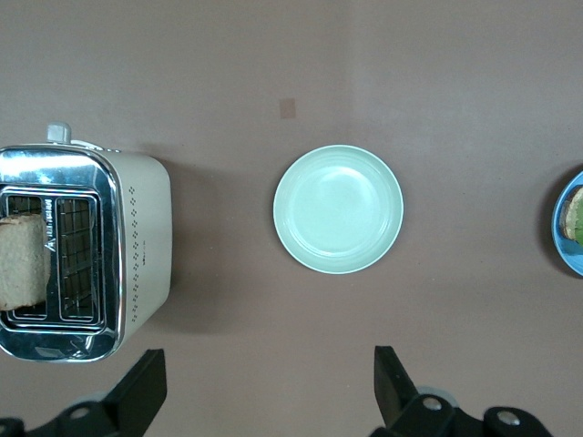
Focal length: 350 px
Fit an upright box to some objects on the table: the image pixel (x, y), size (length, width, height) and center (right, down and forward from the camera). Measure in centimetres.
1. mint green plate: [338, 208], [19.5, 19.3, 1.9], [7.3, -1.3, 55.3] cm

